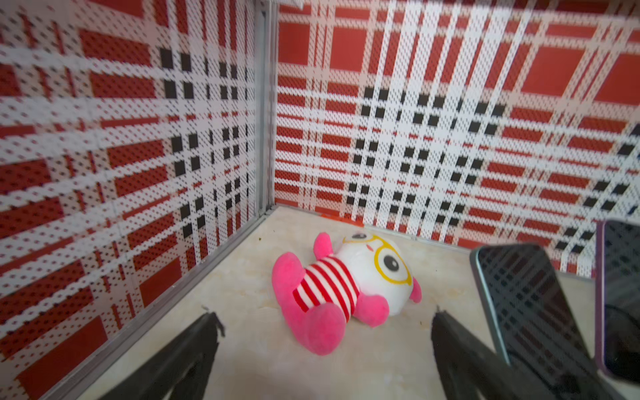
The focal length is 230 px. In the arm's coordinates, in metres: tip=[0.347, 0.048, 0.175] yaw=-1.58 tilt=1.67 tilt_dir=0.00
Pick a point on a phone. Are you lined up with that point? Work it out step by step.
Phone: at (538, 342)
Spot straight below the gripper: below the image
Offset right in the image ≈ 0.156 m
Offset up in the image ≈ 0.041 m
Image right, in the arm's axes = (cos(yaw), sin(yaw)) = (cos(-1.58), sin(-1.58)) = (-0.009, -1.000)
Image up, in the arm's axes = (-sin(yaw), cos(yaw)) = (1.000, -0.009)
Move = offset right · image right + offset up · image up = 0.156 · (-0.009, -1.000) + 0.041 · (1.000, -0.009) = (0.040, -0.156) m
Target = tip + move = (0.347, 0.048) + (0.040, -0.156) = (0.387, -0.108) m
Distance to move = √(0.040² + (-0.156)²) = 0.161 m
Lined up (within 0.02 m)? 0.161 ≥ 0.02, so no
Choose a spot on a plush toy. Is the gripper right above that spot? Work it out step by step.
Plush toy: at (358, 282)
Spot straight below the gripper: below the image
Offset right in the image ≈ 0.057 m
Offset up in the image ≈ 0.155 m
Image right, in the arm's axes = (cos(yaw), sin(yaw)) = (cos(-1.58), sin(-1.58)) = (-0.009, -1.000)
Image up, in the arm's axes = (-sin(yaw), cos(yaw)) = (1.000, -0.009)
Move = offset right · image right + offset up · image up = 0.057 · (-0.009, -1.000) + 0.155 · (1.000, -0.009) = (0.154, -0.058) m
Target = tip + move = (0.347, 0.048) + (0.154, -0.058) = (0.501, -0.010) m
Distance to move = √(0.154² + (-0.058)²) = 0.165 m
Lined up (within 0.02 m)? 0.165 ≥ 0.02, so no
